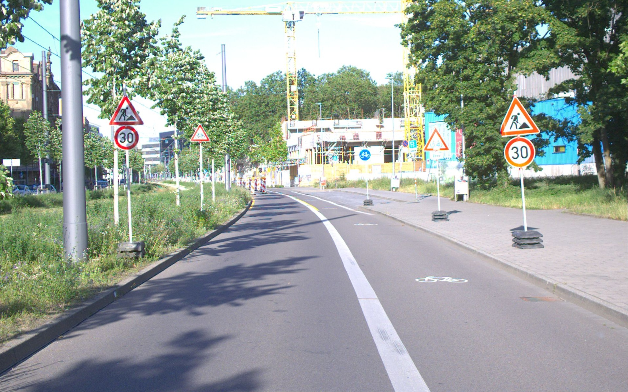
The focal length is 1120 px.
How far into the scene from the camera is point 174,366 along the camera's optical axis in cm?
925

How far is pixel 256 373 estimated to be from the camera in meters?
8.79

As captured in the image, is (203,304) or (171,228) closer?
(203,304)

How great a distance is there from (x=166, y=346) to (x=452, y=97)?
150 feet

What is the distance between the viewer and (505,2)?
154ft

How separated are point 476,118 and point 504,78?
2.64 m

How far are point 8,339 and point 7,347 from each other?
315mm

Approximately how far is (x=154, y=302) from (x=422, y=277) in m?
5.03

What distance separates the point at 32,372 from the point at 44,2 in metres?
6.53

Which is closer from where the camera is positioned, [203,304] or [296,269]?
[203,304]

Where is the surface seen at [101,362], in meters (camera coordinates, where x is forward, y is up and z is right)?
(9.26, -1.40, -1.74)

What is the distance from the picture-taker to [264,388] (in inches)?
325

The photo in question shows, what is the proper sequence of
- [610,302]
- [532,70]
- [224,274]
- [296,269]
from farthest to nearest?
1. [532,70]
2. [296,269]
3. [224,274]
4. [610,302]

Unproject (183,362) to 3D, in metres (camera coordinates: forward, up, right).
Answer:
(9.45, -1.43, -1.08)

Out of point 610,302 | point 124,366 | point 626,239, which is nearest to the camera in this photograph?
point 124,366

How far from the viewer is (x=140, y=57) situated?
944 inches

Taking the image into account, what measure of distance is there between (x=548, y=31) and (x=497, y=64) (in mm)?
4850

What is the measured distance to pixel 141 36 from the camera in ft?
75.5

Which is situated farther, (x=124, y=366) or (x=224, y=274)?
(x=224, y=274)

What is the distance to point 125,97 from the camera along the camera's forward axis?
23061 millimetres

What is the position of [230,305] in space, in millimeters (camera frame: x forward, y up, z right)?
(13429, -1356, -975)

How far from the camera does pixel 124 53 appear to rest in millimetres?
22933

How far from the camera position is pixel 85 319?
11584 millimetres
